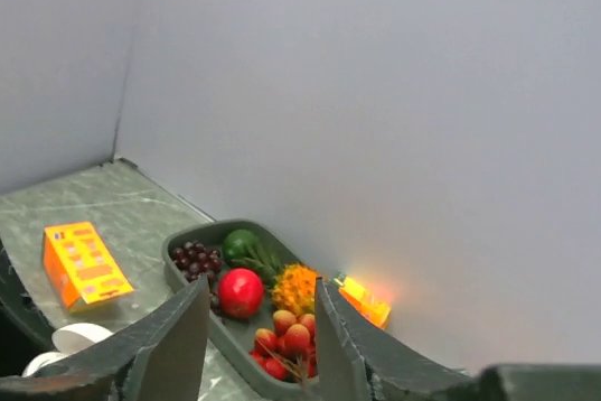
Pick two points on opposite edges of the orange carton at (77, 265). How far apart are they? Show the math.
Actual span ≈ 9.3 cm
Opposite edges: (51, 280), (107, 249)
Span in pixels = √((107 - 51)² + (280 - 249)²) = 64 px
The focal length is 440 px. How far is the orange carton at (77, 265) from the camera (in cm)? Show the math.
Distance = focal length × actual span / span in pixels = 440 × 9.3 / 64 = 63.9 cm
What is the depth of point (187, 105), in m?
0.893
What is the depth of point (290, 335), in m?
0.670
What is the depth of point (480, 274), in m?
0.741
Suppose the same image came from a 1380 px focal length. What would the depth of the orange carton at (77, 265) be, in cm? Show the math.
Distance = focal length × actual span / span in pixels = 1380 × 9.3 / 64 = 200.5 cm
